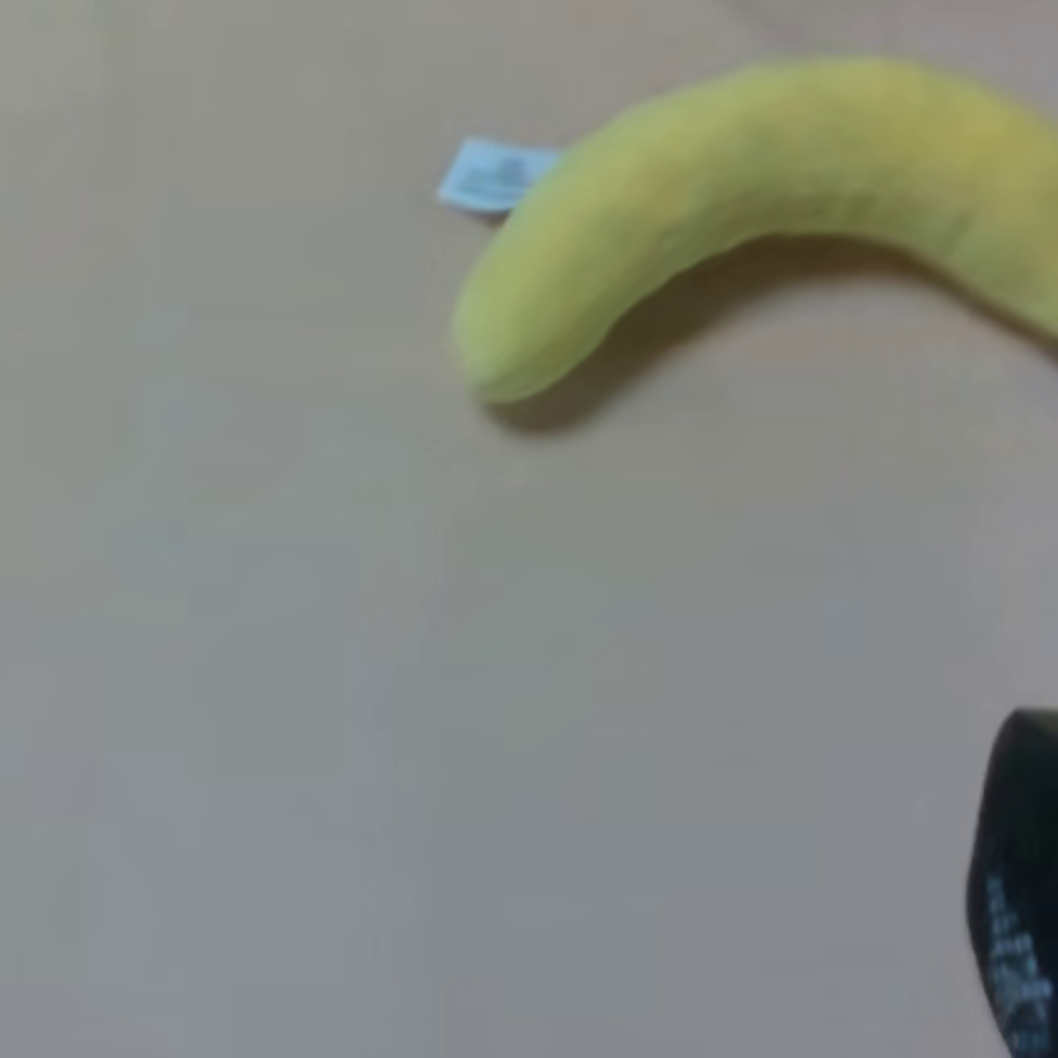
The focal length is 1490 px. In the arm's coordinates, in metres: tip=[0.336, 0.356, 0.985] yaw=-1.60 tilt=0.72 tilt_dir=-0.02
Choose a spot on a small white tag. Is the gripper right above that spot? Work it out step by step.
Small white tag: at (493, 176)
Where the gripper would land: (386, 921)
Offset right in the image: about 0.033 m
Offset up in the image: about 0.202 m
Image right, in the arm's axes = (cos(yaw), sin(yaw)) = (cos(-1.60), sin(-1.60)) = (-0.029, -1.000)
Image up, in the arm's axes = (-sin(yaw), cos(yaw)) = (1.000, -0.029)
Move = offset right * image right + offset up * image up = 0.033 * (-0.029, -1.000) + 0.202 * (1.000, -0.029) = (0.201, -0.039) m
Goal = tip + move = (0.336, 0.356) + (0.201, -0.039) = (0.537, 0.317) m
Length of the move = sqrt(0.201^2 + (-0.039)^2) = 0.205 m
Lined up (within 0.02 m)? 0.205 >= 0.02, so no
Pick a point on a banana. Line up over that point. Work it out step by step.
Banana: at (792, 181)
Where the gripper would land: (386, 921)
Offset right in the image: about 0.104 m
Offset up in the image: about 0.176 m
Image right, in the arm's axes = (cos(yaw), sin(yaw)) = (cos(-1.60), sin(-1.60)) = (-0.029, -1.000)
Image up, in the arm's axes = (-sin(yaw), cos(yaw)) = (1.000, -0.029)
Move = offset right * image right + offset up * image up = 0.104 * (-0.029, -1.000) + 0.176 * (1.000, -0.029) = (0.173, -0.109) m
Goal = tip + move = (0.336, 0.356) + (0.173, -0.109) = (0.509, 0.247) m
Length of the move = sqrt(0.173^2 + (-0.109)^2) = 0.204 m
Lined up before moving (within 0.02 m)? 0.204 >= 0.02, so no
